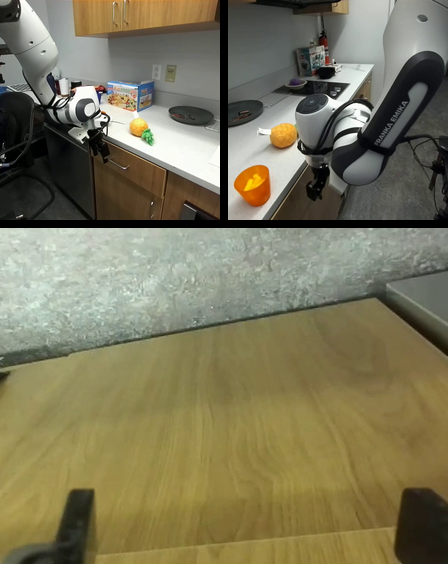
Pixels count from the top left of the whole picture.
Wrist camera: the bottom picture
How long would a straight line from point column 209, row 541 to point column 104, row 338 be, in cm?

76.0

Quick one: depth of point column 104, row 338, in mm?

1017

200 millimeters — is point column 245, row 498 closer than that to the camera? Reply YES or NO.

NO.

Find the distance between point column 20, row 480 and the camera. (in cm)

43.9

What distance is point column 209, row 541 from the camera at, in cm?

31.1

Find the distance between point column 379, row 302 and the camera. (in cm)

79.4

